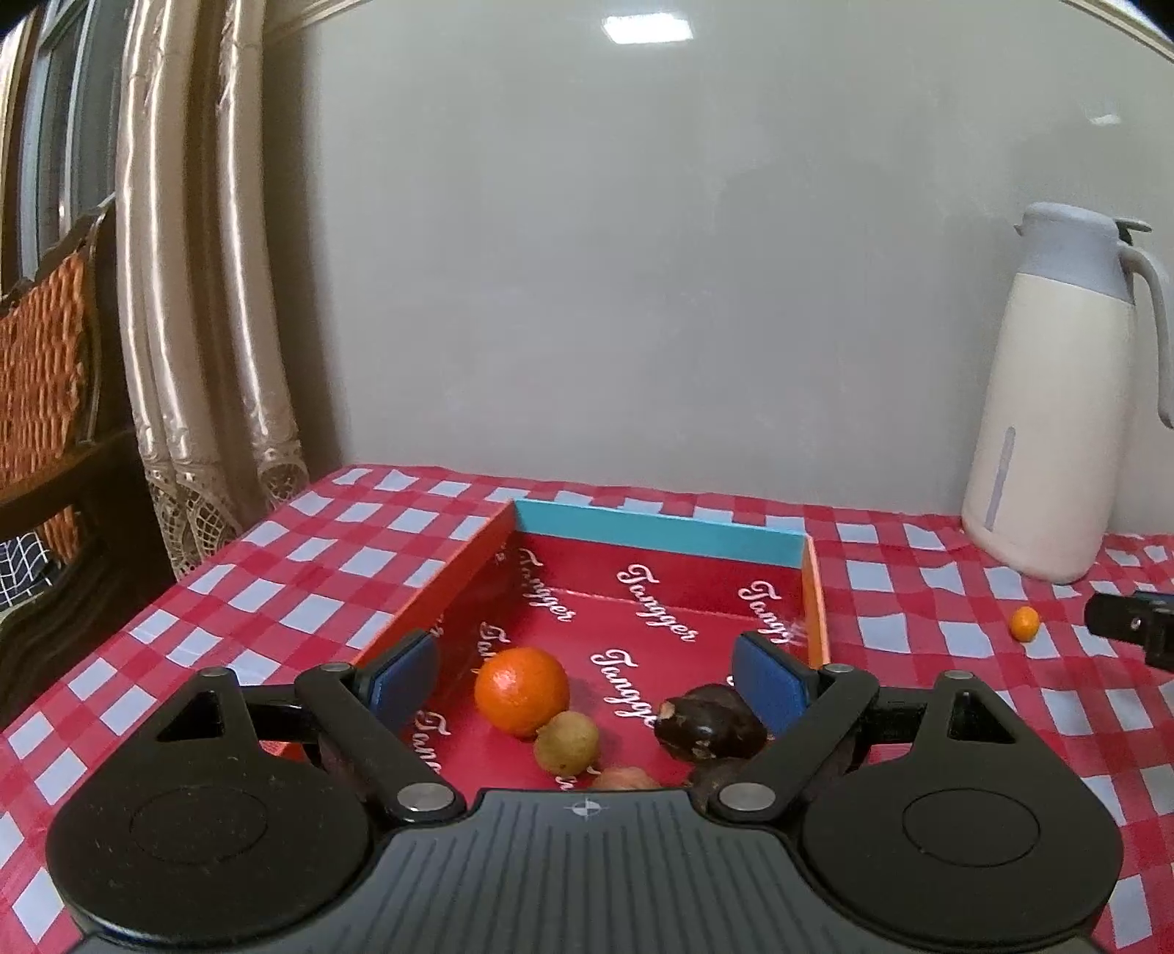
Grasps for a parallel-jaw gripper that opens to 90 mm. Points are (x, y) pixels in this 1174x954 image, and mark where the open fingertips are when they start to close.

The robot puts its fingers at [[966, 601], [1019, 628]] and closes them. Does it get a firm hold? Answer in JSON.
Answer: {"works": false, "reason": "finger_hits_object"}

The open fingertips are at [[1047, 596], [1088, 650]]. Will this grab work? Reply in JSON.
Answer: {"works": false, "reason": "misses"}

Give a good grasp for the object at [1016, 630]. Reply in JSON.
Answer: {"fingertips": [[994, 618], [1047, 645]]}

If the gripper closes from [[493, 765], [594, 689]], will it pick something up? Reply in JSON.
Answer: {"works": true}

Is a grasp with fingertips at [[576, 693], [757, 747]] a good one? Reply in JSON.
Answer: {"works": false, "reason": "finger_hits_object"}

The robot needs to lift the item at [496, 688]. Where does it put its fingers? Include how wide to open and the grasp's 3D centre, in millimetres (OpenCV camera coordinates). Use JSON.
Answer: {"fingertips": [[499, 765], [591, 691]], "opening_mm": 57, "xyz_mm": [-17, 94, 221]}

